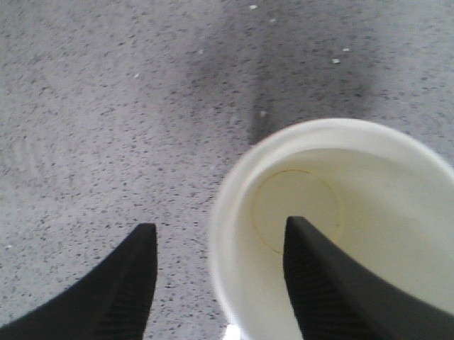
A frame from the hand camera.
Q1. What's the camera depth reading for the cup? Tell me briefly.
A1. Depth: 6.4 in.

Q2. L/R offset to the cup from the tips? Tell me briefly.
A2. For the cup: 2.8 in right.

